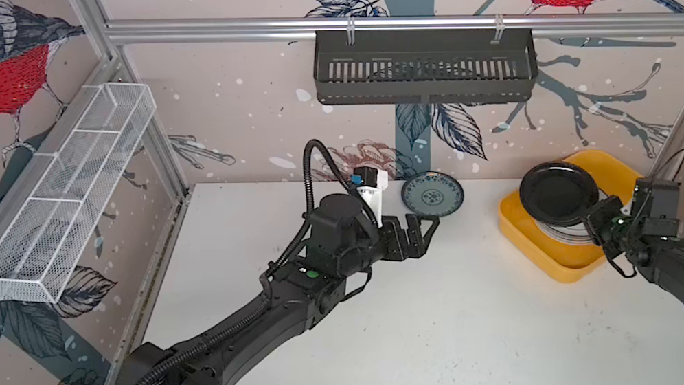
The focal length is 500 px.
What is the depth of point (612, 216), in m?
0.846
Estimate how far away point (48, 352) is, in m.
0.815
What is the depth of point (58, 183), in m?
0.787
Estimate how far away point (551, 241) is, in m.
1.097
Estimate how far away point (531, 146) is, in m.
1.192
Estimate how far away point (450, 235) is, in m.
1.131
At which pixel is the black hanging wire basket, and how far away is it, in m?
(369, 70), 1.076 m
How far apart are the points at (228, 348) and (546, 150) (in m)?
0.931
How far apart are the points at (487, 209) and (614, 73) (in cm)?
39.3
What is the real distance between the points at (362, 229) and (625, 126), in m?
0.793
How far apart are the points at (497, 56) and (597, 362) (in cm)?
61.7
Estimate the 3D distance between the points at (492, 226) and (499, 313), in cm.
22.2
